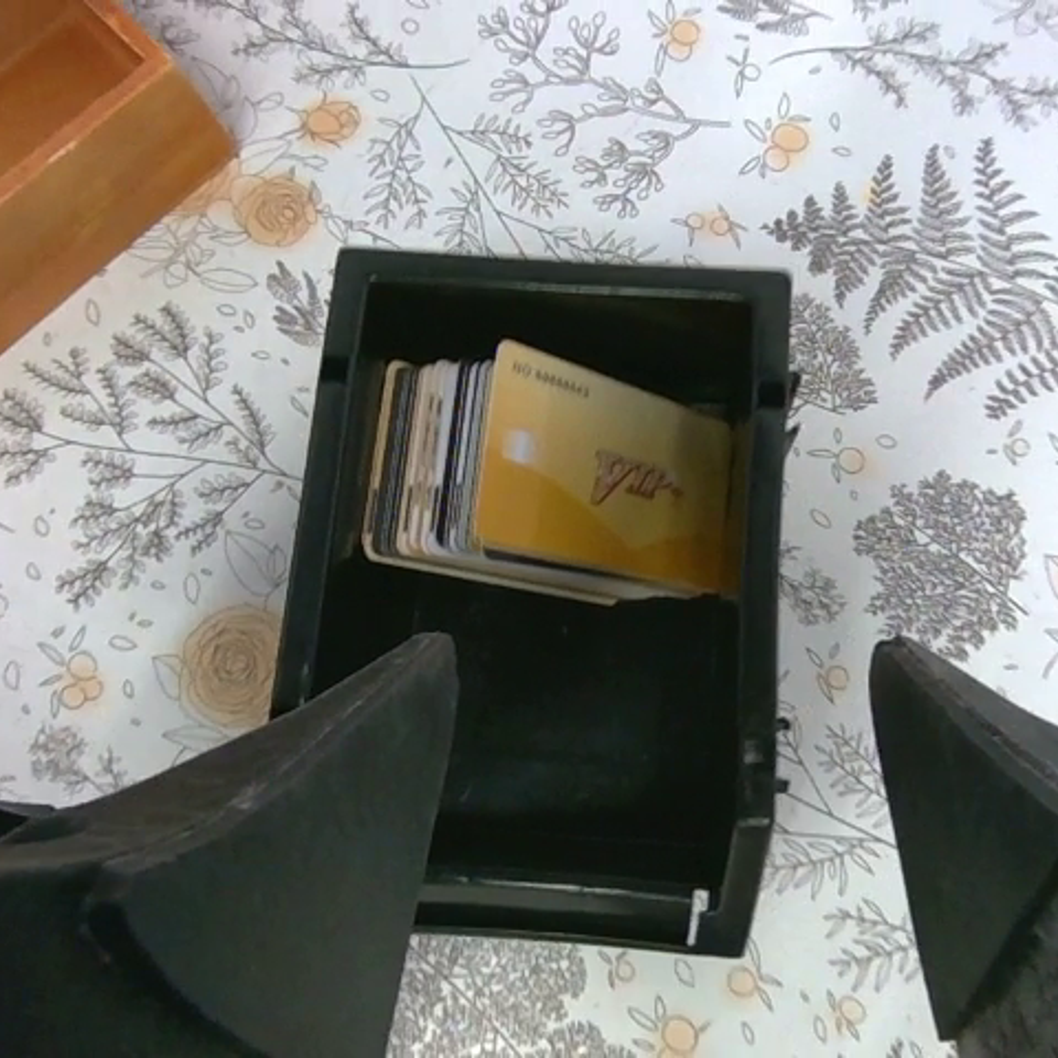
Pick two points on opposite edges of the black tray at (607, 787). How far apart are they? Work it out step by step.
Real span ~ 17.6 cm
Edge pixels: (513, 932), (549, 263)
Apparent span = sqrt((549 - 513)**2 + (932 - 263)**2) = 670 px
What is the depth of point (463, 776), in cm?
29.6
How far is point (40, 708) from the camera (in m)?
0.303
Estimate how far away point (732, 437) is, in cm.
28.7
